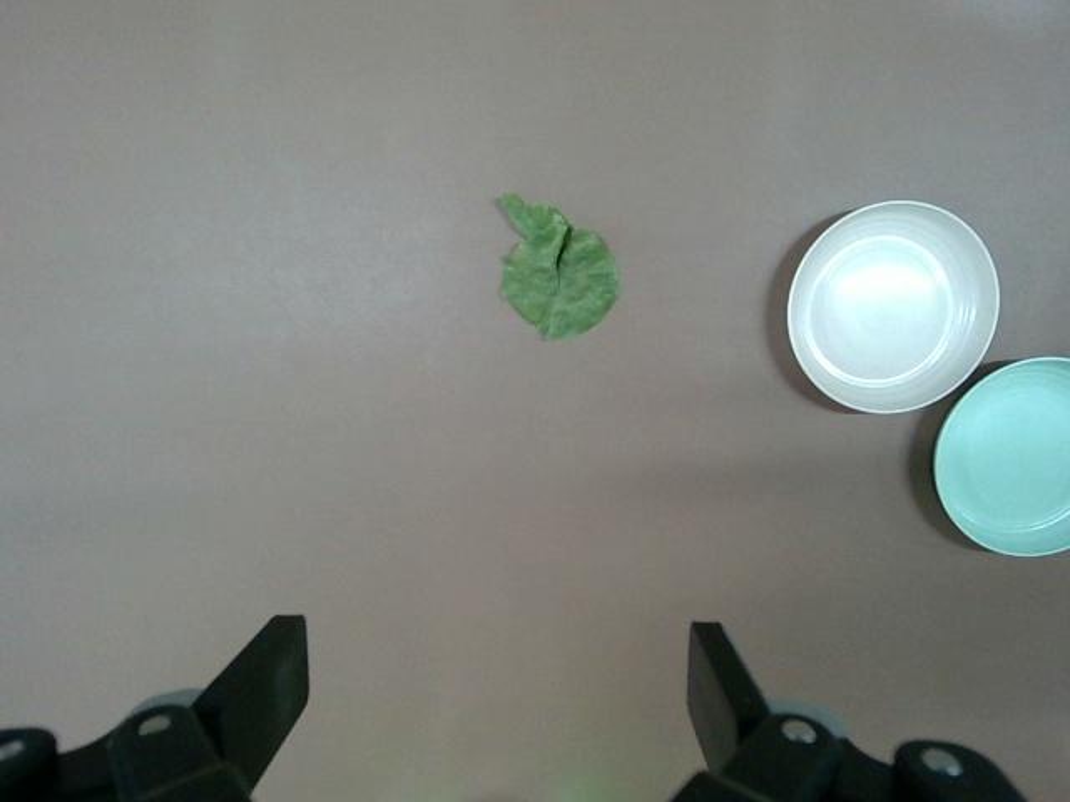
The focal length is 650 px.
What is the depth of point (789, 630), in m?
0.678
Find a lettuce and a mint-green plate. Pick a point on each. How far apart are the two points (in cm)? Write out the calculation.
Lettuce: at (559, 276), depth ≈ 62.4 cm
Mint-green plate: at (1010, 455), depth ≈ 64.0 cm
Gap in the image plane ≈ 48.3 cm
Depth gap = 64.0 − 62.4 = 1.6 cm
Distance = √(gap in the image plane² + depth gap²) = √(48.3² + 1.6²) = 48.3 cm
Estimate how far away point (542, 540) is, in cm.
66.7
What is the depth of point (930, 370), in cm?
62.2
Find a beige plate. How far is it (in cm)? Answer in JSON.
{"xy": [893, 306], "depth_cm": 61.9}
